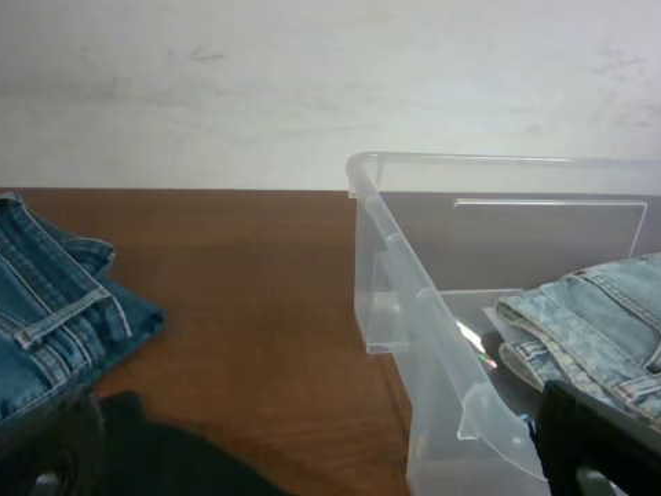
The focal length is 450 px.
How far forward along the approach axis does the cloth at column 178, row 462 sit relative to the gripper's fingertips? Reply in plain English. 4.1 inches more.
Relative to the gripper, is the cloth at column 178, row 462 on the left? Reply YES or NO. YES
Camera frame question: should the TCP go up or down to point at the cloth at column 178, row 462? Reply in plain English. Down, in the camera frame.
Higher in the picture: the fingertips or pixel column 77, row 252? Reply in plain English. In the picture, pixel column 77, row 252 appears higher than the fingertips.
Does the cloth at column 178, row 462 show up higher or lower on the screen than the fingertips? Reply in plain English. The cloth at column 178, row 462 is lower in the picture.
